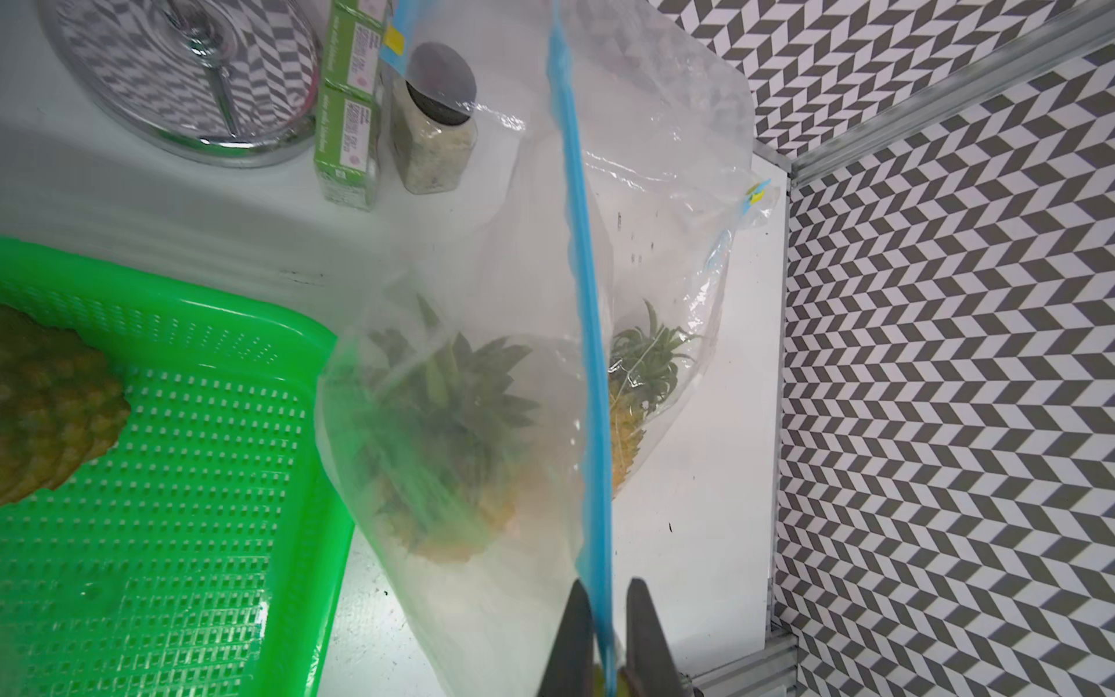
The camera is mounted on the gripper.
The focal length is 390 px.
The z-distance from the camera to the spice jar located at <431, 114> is 26.8 cm.
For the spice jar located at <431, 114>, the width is 5.8 cm.
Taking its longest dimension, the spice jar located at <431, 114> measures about 11.3 cm.
